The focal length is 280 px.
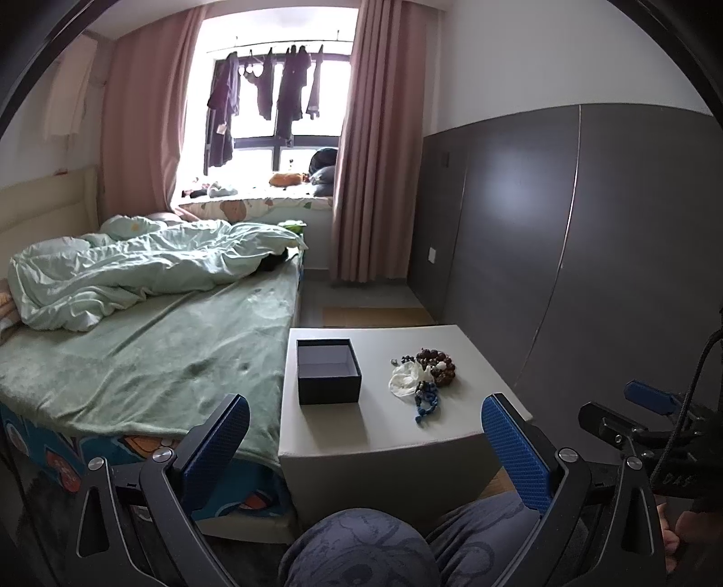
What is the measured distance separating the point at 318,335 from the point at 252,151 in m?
2.59

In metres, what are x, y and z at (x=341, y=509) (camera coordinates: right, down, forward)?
(-0.042, 0.372, 0.437)

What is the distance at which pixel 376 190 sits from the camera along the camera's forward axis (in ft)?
5.66

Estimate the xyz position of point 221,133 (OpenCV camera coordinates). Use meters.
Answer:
(-1.149, -1.456, 1.674)

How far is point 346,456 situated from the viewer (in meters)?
0.35

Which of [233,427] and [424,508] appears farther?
[424,508]

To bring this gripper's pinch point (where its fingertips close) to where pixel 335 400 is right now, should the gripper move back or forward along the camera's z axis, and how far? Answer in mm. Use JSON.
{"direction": "forward", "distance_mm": 310}

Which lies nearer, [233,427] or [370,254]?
[233,427]

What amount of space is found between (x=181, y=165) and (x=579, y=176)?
2.26 m

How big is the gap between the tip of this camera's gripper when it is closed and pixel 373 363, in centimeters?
42.8

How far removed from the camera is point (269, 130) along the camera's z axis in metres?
2.21

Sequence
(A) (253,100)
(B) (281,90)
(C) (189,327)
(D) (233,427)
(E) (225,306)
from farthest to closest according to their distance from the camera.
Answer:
1. (A) (253,100)
2. (B) (281,90)
3. (E) (225,306)
4. (C) (189,327)
5. (D) (233,427)

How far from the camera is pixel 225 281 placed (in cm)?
84.0

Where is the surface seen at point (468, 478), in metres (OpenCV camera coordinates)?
(0.212, 0.334, 0.466)

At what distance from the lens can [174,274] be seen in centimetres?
74.2

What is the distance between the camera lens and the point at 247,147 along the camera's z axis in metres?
2.25

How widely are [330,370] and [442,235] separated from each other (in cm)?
129.9

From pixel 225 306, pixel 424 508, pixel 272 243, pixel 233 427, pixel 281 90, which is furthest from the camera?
pixel 281 90

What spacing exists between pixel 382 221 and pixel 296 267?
0.94 metres

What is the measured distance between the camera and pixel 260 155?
2.34 meters

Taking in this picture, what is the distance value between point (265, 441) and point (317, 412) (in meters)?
0.10

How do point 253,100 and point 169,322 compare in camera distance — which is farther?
point 253,100

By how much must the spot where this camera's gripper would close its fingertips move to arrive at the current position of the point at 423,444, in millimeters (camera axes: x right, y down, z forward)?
(88, 157, 243)

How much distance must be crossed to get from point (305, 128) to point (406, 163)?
52.07 inches

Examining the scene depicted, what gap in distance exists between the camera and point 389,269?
2031 millimetres

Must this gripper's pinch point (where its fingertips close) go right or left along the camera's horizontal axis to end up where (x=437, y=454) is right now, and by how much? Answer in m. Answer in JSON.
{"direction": "right", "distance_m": 0.115}

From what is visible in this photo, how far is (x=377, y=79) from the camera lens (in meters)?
1.34
